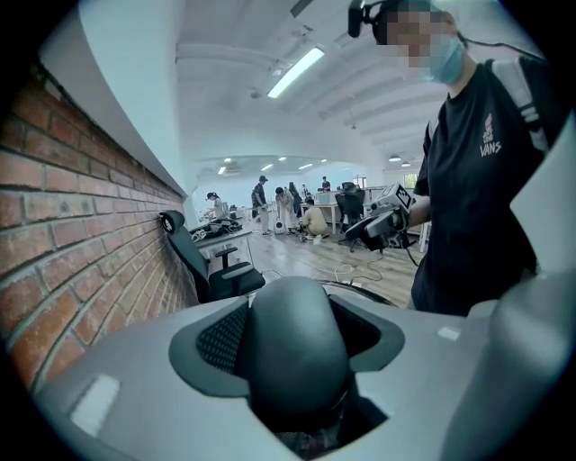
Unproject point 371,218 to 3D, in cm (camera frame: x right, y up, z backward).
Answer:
(22.6, 3.2, -33.1)

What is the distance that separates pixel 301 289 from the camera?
0.104 m

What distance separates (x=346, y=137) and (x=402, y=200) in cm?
491.3

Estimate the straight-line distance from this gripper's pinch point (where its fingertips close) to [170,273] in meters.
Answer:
0.999

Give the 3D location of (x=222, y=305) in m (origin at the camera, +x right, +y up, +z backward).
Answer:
(-0.045, -0.053, -0.083)

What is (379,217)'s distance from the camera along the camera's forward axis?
0.290m

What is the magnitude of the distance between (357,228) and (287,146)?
3.585 metres

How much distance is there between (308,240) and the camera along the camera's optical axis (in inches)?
125.95

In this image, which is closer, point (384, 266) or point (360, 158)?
point (384, 266)

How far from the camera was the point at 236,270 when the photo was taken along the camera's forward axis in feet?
3.048

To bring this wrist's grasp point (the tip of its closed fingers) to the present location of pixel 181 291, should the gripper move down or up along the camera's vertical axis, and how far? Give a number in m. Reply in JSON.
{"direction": "down", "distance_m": 0.387}

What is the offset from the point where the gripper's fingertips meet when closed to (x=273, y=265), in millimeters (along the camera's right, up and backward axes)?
(-256, -551, -2183)

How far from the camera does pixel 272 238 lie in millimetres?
3727

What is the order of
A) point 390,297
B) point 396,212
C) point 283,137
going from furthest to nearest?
point 283,137 > point 390,297 > point 396,212

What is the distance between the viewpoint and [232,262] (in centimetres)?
246.0

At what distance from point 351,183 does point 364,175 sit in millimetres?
3072

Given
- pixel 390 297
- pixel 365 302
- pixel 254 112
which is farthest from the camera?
pixel 254 112

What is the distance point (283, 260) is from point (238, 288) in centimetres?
148.8

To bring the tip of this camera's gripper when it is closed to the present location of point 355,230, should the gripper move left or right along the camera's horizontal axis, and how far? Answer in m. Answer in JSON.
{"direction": "right", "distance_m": 0.164}

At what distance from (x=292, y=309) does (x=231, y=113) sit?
3577 mm

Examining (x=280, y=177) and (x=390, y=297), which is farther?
(x=280, y=177)

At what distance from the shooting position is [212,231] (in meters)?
1.546

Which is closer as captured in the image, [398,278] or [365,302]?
[365,302]

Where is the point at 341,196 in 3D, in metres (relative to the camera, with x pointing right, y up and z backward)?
(0.932, 0.580, -2.211)

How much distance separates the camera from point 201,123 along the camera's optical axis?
1995 millimetres

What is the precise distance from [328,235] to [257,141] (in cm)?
282.8

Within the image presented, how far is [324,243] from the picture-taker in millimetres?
2912
